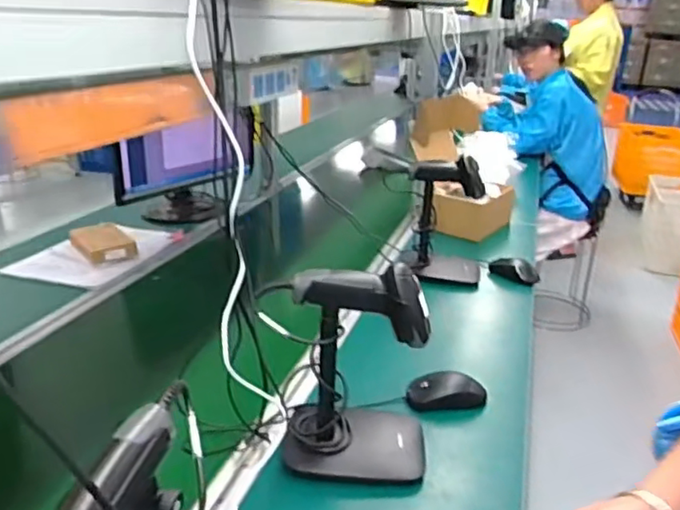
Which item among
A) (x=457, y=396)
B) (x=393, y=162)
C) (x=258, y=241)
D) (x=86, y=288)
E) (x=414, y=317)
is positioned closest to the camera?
(x=414, y=317)

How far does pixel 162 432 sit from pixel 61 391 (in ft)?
2.816

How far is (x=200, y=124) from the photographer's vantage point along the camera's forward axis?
59.80 inches

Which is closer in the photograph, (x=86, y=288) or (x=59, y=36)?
(x=59, y=36)

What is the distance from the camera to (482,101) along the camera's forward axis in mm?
2652

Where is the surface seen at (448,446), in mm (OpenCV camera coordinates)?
(138, 243, 754)

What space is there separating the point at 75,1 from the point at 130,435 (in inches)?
13.26

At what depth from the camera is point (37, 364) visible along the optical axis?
1138mm

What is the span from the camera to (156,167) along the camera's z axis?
1519 mm

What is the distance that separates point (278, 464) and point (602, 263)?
2383mm

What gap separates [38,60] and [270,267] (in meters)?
1.438

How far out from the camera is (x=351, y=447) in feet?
2.394

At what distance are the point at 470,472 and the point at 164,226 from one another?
44.69 inches

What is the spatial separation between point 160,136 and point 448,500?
1146mm

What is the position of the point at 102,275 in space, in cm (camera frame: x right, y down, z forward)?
(-47.0, 4.0, 123.1)

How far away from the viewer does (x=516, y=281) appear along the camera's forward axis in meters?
1.277

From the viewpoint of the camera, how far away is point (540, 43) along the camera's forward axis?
245.7 centimetres

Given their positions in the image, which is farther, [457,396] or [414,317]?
[457,396]

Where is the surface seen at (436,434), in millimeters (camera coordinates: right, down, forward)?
(126, 234, 777)

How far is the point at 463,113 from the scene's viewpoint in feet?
5.658

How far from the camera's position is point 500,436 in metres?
0.762

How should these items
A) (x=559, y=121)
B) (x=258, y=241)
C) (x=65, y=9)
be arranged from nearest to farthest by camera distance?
(x=65, y=9) → (x=258, y=241) → (x=559, y=121)

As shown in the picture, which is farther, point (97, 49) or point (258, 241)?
point (258, 241)
